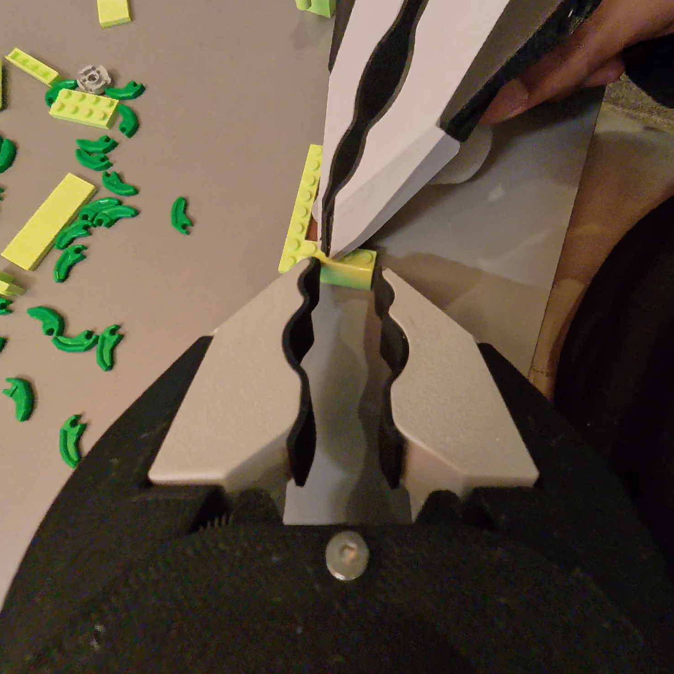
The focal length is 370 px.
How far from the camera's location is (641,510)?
0.360ft

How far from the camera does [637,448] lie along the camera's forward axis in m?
0.118

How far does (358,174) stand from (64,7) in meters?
0.224

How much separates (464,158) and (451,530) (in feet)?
0.427

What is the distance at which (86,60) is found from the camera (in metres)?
0.192

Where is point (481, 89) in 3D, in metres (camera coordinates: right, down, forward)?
(0.038, -0.065, 0.089)

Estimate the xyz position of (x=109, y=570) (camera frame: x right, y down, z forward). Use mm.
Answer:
(-32, 32, 57)

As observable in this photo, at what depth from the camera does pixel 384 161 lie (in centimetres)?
11.2

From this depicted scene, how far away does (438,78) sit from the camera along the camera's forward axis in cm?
9.6

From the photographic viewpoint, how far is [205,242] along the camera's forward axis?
0.551ft

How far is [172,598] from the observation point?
50mm

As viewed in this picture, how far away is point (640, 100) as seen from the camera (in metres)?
0.172

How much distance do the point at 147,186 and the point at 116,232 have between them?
0.086 feet

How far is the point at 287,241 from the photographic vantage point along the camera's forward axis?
0.159 m

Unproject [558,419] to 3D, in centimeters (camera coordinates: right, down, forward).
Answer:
(4.5, 1.6, 7.4)
